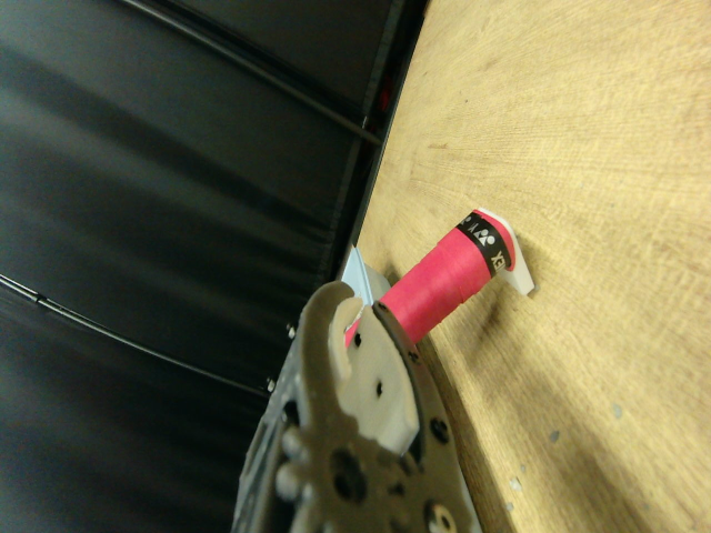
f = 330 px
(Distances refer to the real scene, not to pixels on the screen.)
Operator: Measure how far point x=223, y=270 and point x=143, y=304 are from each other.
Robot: Somewhere around 6.3 in.
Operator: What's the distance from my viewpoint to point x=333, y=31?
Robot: I'd estimate 21.7 in.
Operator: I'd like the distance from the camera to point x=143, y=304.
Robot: Roughly 24.0 in.
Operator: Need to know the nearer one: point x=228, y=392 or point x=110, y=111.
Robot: It's point x=110, y=111.
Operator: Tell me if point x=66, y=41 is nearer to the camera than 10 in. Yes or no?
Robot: No
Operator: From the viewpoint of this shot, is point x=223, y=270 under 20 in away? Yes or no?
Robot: No
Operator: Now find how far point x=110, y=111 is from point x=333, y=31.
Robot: approx 15.8 in
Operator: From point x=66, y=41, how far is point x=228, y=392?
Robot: I'd say 27.1 in.
